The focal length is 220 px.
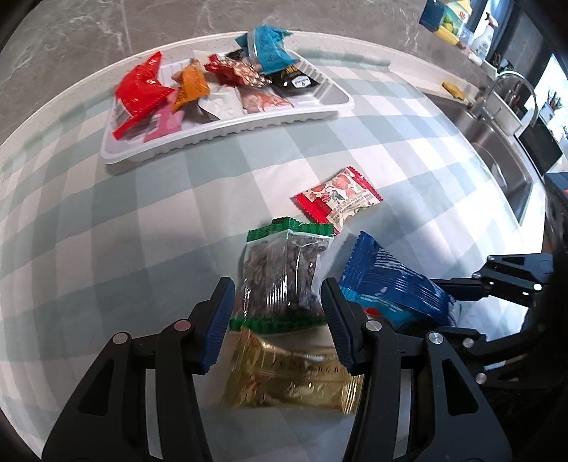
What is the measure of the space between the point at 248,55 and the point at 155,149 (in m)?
0.154

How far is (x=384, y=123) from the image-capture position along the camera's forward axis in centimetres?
25.4

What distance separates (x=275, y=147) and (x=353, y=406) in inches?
9.22

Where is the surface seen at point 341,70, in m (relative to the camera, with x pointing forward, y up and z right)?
(0.323, 0.294, 0.120)

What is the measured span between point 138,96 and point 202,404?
26.7 centimetres

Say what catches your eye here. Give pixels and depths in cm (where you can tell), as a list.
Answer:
- white tray [227,129]
- gold packet [291,376]: 10.2 cm
- tap [480,108]
- clear green-edged nut packet [284,273]

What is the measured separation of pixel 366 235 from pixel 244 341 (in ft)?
0.373

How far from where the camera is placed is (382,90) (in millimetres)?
309

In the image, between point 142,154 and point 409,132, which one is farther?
point 409,132

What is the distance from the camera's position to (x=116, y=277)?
135 mm

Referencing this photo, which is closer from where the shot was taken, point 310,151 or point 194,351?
point 194,351

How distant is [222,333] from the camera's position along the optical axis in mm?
86

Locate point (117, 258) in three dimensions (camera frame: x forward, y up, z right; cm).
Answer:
(14.1, -2.5, -12.9)

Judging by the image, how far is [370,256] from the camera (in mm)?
146

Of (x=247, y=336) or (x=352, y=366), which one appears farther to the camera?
(x=247, y=336)

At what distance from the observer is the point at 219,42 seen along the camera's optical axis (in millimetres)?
242

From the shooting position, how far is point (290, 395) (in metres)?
0.098

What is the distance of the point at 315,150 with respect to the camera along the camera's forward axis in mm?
210
